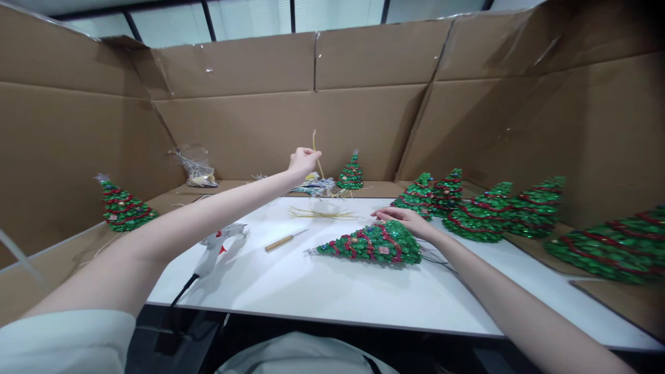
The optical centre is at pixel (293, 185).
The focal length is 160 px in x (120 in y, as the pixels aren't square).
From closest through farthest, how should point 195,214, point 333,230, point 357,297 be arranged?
point 195,214 < point 357,297 < point 333,230

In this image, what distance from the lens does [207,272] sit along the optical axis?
0.964 feet

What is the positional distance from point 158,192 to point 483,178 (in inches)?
51.21

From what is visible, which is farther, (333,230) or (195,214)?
(333,230)

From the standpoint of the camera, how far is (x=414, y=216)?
33.9 centimetres

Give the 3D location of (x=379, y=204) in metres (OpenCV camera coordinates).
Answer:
(0.279, 0.083, 0.525)

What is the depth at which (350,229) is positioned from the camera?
407mm

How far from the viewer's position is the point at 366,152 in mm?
636

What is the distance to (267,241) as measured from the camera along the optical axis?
378 millimetres

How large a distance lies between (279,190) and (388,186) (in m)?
0.543

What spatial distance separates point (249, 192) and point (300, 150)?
0.591 feet

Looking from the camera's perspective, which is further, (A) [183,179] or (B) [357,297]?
(A) [183,179]

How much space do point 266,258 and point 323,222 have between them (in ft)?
0.601

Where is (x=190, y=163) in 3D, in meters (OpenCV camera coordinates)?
(-0.467, -0.136, 0.740)

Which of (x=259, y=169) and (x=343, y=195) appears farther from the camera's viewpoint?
(x=259, y=169)

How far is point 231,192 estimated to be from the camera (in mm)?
223

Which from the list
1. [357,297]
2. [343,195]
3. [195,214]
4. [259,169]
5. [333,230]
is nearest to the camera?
[195,214]

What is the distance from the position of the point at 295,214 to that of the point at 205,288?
0.285 metres

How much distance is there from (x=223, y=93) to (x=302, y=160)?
524 millimetres

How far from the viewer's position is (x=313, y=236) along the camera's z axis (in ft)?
1.275

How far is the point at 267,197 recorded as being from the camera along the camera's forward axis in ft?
0.838

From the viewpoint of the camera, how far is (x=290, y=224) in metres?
0.442

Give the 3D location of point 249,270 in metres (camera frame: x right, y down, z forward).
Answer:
(-0.082, 0.214, 0.309)
